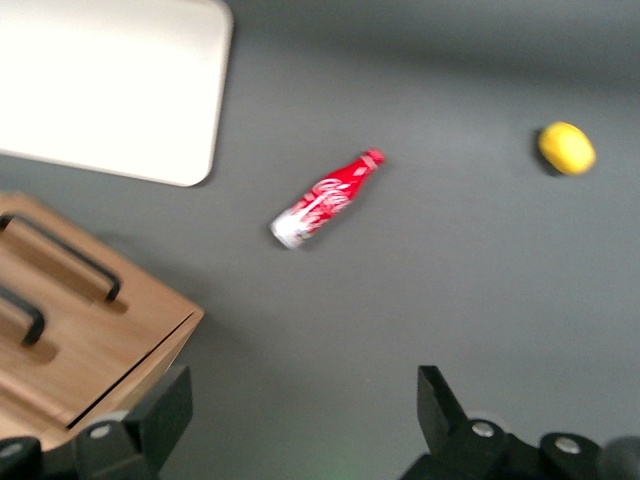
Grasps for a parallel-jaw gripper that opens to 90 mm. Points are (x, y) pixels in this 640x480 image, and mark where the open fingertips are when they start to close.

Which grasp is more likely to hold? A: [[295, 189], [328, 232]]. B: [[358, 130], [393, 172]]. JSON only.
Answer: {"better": "A", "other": "slips"}

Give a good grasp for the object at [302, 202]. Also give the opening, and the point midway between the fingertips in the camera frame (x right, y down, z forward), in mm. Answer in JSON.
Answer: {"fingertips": [[313, 177], [344, 214]], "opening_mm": 72, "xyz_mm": [7, -68, 589]}

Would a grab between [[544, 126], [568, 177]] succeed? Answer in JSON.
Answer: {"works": true}

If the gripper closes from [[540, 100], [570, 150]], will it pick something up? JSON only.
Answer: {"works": false, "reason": "finger_hits_object"}

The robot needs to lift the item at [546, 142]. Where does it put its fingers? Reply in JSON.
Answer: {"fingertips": [[552, 121], [567, 177]]}

